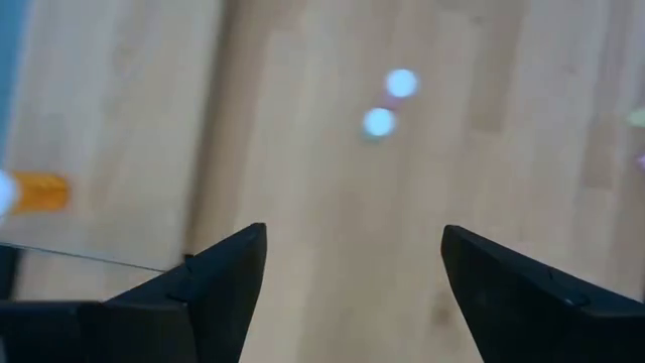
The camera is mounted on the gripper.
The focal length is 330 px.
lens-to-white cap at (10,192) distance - 10.7 in
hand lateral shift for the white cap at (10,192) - left: 10.9 in
